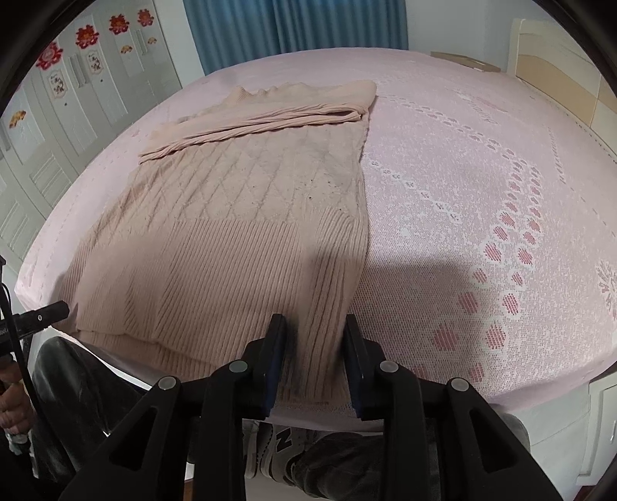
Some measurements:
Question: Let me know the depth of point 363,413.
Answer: 6.2 cm.

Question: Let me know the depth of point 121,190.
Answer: 26.9 cm.

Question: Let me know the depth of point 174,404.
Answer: 5.3 cm.

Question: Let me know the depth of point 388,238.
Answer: 15.0 cm.

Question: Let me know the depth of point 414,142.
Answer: 22.3 cm.

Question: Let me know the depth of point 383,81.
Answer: 40.1 cm.

